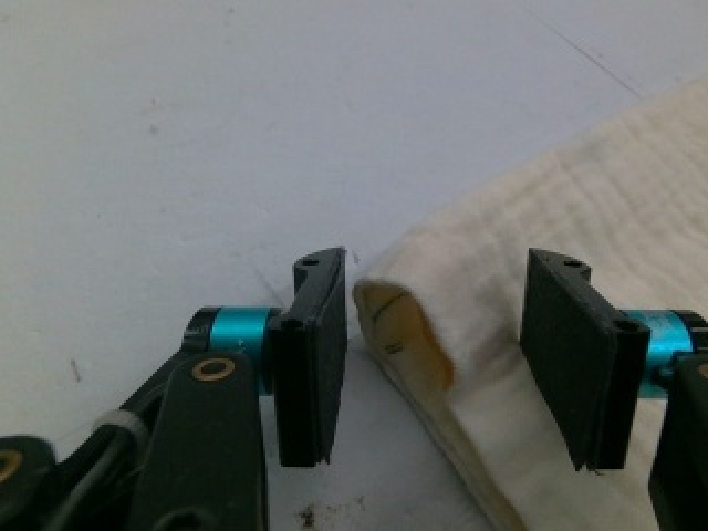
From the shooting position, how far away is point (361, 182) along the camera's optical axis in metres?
0.14

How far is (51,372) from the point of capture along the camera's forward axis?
0.346ft

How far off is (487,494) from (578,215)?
7.0 centimetres

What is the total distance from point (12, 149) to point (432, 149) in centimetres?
11.7

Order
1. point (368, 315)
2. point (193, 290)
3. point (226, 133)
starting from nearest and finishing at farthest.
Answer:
point (368, 315), point (193, 290), point (226, 133)

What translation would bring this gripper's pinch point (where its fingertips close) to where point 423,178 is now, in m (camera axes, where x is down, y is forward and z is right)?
(-0.033, 0.026, 0.002)

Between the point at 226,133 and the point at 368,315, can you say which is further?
the point at 226,133

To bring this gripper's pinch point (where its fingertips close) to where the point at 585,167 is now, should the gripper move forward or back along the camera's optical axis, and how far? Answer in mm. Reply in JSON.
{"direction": "forward", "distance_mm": 21}

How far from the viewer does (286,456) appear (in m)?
0.07

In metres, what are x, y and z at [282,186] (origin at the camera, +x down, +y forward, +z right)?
(-0.022, 0.135, -0.020)

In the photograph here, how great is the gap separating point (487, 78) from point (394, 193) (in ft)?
0.21

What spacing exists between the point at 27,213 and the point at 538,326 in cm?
12.5

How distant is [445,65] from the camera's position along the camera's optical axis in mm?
167

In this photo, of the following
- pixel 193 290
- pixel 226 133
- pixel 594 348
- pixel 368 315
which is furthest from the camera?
pixel 226 133

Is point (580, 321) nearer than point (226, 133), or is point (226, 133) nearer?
point (580, 321)

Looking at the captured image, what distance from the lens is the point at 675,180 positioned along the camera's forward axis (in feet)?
0.46

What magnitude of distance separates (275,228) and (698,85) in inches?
6.43

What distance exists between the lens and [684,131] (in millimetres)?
151

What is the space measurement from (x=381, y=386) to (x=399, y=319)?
2.5 cm

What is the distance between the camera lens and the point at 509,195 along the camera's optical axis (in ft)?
0.36

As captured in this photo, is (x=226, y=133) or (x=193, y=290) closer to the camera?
(x=193, y=290)

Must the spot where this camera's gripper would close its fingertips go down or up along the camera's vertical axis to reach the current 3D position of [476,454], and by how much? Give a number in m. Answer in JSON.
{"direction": "down", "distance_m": 0.025}

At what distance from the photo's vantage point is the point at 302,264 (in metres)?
0.09

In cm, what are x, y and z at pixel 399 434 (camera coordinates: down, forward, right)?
(3.6, 10.1, 1.0)

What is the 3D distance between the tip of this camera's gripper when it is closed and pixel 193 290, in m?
0.06

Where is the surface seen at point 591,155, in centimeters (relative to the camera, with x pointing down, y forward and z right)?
(-3.3, 13.9, 7.1)

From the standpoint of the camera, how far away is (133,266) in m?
0.12
